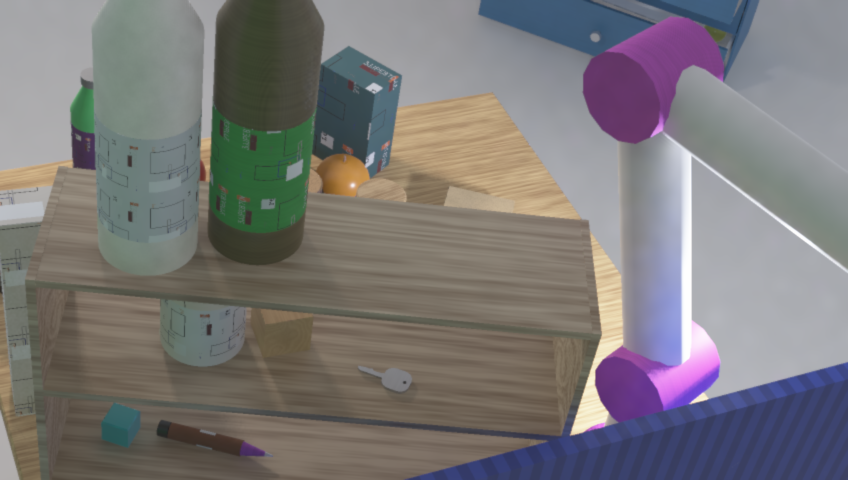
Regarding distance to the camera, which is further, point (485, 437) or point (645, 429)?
point (485, 437)

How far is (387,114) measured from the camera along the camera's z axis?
2023mm

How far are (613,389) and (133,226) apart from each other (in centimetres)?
61.3

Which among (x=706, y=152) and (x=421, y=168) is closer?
(x=706, y=152)

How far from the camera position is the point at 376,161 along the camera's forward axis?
207.0 cm

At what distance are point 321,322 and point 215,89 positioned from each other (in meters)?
0.339

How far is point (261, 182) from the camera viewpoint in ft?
4.022

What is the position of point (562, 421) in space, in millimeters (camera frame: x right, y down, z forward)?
(133, 175, 1383)

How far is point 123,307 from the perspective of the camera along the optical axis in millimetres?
1431

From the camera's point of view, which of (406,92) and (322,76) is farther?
(406,92)

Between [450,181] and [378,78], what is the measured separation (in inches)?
8.13

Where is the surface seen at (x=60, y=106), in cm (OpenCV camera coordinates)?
(-81.6, -30.0, 322.7)

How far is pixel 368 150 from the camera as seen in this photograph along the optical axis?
2030 mm

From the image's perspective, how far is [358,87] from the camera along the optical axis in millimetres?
1973

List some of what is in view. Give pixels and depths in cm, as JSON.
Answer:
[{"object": "cube", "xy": [120, 425], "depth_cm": 146.8}, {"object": "block", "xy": [281, 331], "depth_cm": 138.9}]

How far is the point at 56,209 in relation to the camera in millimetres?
1311

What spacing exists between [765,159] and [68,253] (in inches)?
25.21

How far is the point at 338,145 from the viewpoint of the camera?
2.059 metres
